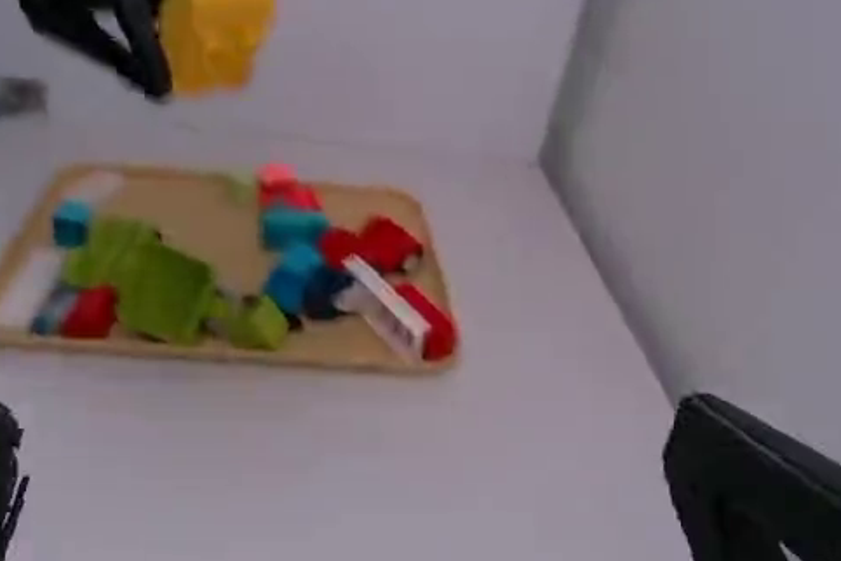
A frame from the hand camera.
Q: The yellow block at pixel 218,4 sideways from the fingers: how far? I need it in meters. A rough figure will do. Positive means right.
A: -0.04
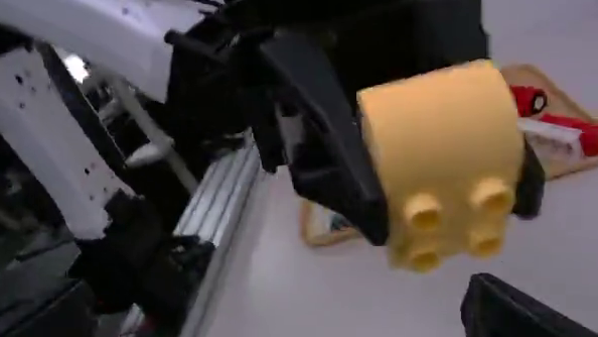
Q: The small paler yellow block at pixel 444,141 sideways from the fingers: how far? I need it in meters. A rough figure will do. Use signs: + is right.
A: 0.04
